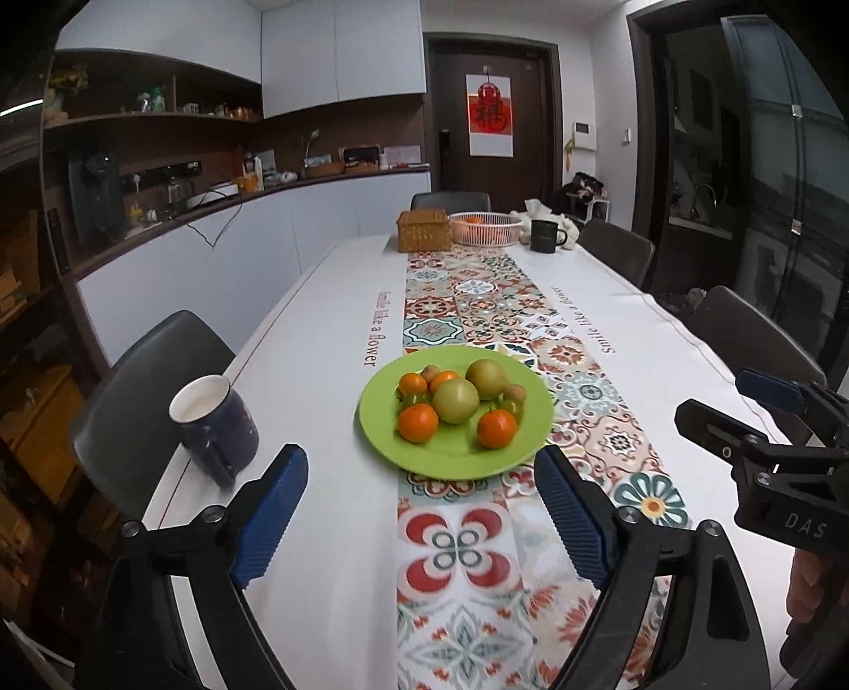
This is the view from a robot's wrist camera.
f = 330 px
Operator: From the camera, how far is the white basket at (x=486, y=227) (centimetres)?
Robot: 92.0 centimetres
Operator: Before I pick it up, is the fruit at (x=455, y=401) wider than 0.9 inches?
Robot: Yes
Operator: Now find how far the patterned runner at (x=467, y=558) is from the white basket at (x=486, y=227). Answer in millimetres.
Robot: 906 millimetres
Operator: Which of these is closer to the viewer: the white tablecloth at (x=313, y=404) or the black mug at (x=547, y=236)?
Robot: The white tablecloth
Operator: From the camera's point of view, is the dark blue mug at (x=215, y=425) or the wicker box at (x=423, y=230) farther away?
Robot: The wicker box
